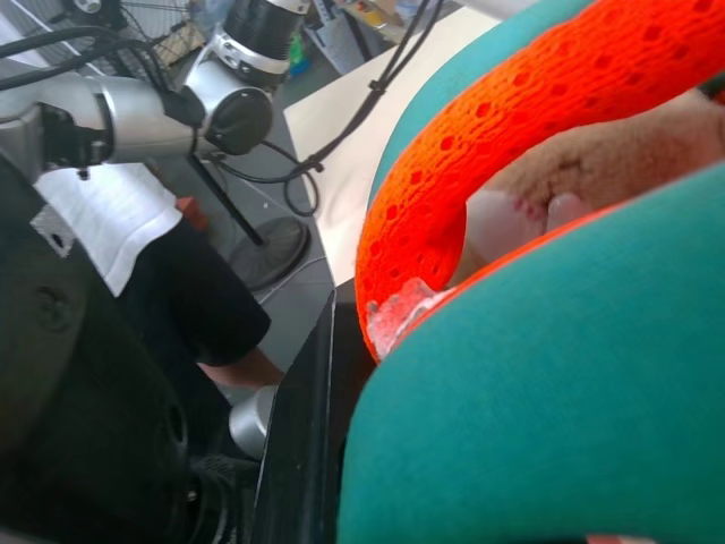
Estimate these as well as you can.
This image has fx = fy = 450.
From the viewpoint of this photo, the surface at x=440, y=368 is 56 mm away.
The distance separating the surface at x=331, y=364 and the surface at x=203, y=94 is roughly 366 mm.
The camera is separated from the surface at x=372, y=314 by 67 mm.
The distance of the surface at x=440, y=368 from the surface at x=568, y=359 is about 15 mm.
